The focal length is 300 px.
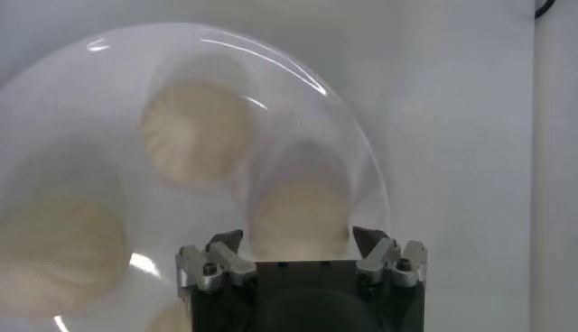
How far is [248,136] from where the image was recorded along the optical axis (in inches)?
9.70

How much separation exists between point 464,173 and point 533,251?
0.109 metres

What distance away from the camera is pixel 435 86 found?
288mm

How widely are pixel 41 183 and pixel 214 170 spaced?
0.407 ft

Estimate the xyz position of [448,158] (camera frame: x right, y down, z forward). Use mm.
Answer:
(152, -13, 286)

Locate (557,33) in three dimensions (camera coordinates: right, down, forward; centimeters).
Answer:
(28.5, -14.7, 31.6)

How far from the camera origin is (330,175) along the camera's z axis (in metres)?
0.255

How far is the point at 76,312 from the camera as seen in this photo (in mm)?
220

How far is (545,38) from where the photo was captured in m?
0.314

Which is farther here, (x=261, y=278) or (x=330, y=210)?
(x=330, y=210)

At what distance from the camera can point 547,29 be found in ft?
1.034

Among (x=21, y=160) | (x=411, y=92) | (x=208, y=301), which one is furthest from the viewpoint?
(x=411, y=92)

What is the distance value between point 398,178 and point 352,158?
0.056 meters

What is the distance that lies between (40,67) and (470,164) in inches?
14.38

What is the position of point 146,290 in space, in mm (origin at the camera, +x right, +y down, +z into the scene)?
(-113, 93, 231)

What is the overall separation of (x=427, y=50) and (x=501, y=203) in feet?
0.552

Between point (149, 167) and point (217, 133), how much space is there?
2.33 inches

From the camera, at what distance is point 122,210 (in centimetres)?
23.0

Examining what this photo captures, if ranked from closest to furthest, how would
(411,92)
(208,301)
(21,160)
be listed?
(208,301), (21,160), (411,92)

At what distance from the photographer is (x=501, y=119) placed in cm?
29.9

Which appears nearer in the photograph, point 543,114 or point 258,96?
point 258,96

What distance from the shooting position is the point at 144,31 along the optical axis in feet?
0.712
